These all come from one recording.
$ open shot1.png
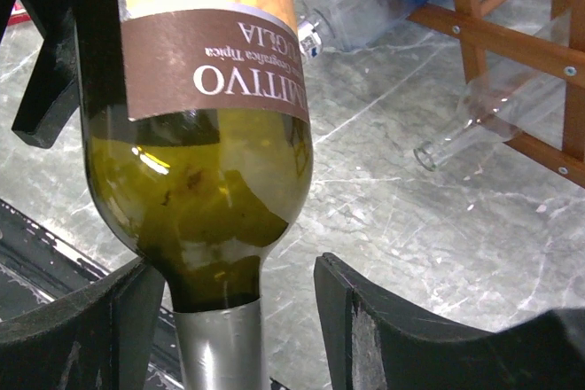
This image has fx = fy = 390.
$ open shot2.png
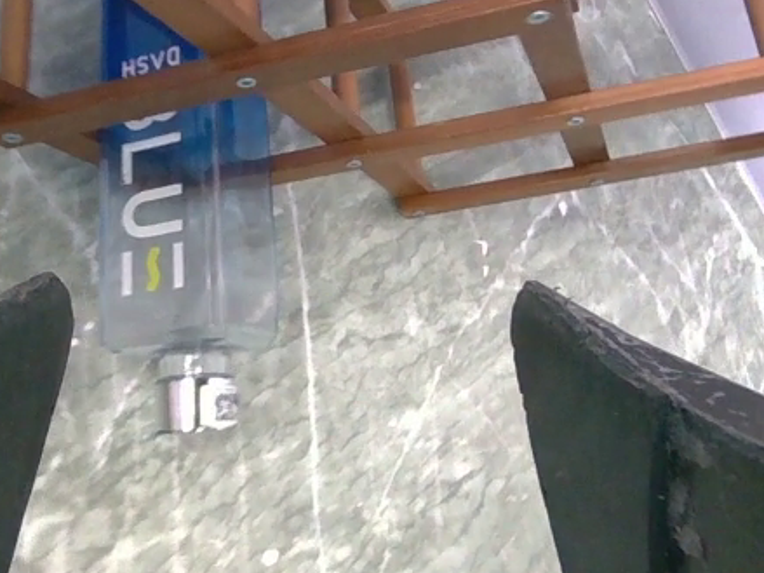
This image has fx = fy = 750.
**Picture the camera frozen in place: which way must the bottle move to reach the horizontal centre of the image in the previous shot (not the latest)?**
right

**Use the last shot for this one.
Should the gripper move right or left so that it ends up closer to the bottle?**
left

